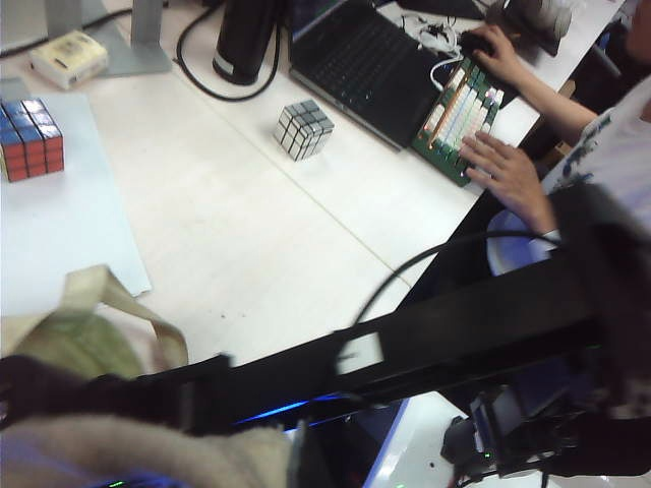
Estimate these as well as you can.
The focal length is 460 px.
Depth of pixel 438,416 from the viewer in mm?
Answer:
572
Give me the range from the camera to pixel 255,334. In mm, please.
Answer:
527
Please report the distance between the lens and pixel 39,203. In mm, please.
Answer:
506
Give me the range from the camera to pixel 473,463. In mm, please.
Answer:
510
What distance is pixel 322,205 from the camera at in mm?
Answer:
676
Give me the range from the camera to pixel 494,32. In mm, please.
Answer:
1092
